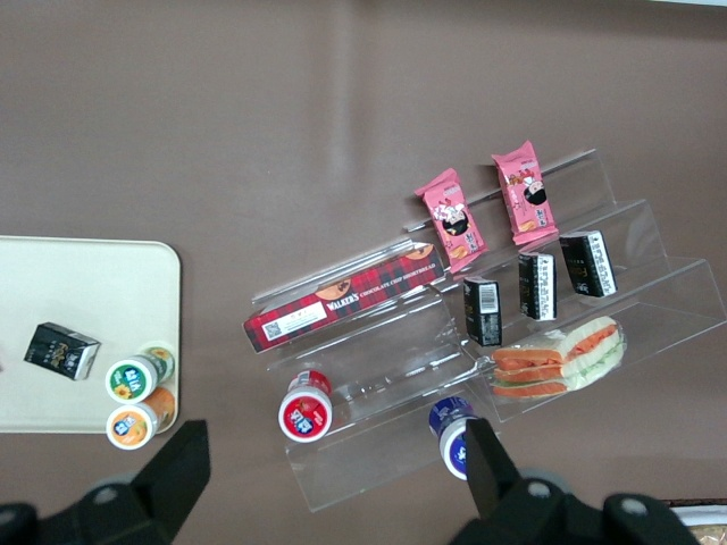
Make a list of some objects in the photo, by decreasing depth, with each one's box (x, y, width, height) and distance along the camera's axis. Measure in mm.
1. clear plastic display rack: [253, 150, 474, 361], 619 mm
2. white tray: [0, 236, 181, 198], 594 mm
3. small black box: [24, 322, 76, 58], 567 mm
4. pink snack packet: [492, 141, 66, 104], 562 mm
5. pink snack packet: [415, 168, 72, 106], 558 mm
6. white bottle orange label: [112, 406, 38, 40], 522 mm
7. white bottle green label: [109, 363, 38, 37], 520 mm
8. red plaid cookie box: [243, 244, 201, 108], 510 mm
9. small black box: [560, 230, 57, 67], 493 mm
10. small black box: [518, 253, 39, 67], 490 mm
11. small black box: [463, 277, 39, 69], 488 mm
12. white bottle red lid: [278, 370, 55, 73], 451 mm
13. sandwich: [492, 317, 134, 82], 392 mm

